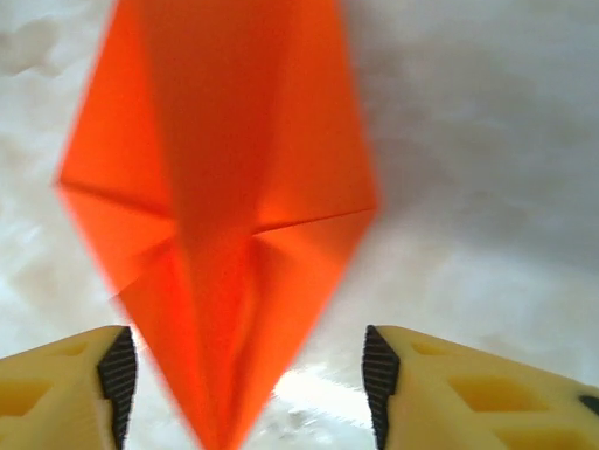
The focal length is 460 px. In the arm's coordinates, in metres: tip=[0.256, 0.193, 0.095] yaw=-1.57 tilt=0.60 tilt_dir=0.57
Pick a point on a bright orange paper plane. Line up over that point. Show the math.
Bright orange paper plane: pixel (215, 181)
Spot straight below the gripper: (321, 281)
Offset right in the image ≈ -0.034 m
Offset up in the image ≈ 0.036 m
Image right, in the arm's axes = (cos(yaw), sin(yaw)) = (cos(-1.57), sin(-1.57)) = (0.001, -1.000)
Image up, in the arm's axes = (-sin(yaw), cos(yaw)) = (1.000, 0.001)
Move = offset right × image right + offset up × image up = -0.034 × (0.001, -1.000) + 0.036 × (1.000, 0.001) = (0.036, 0.034) m
New position = tip + move = (0.256, 0.193) + (0.036, 0.034) = (0.292, 0.227) m
Distance to move = √(0.036² + 0.034²) = 0.050 m
Already lined up (within 0.02 m)? 0.050 ≥ 0.02, so no
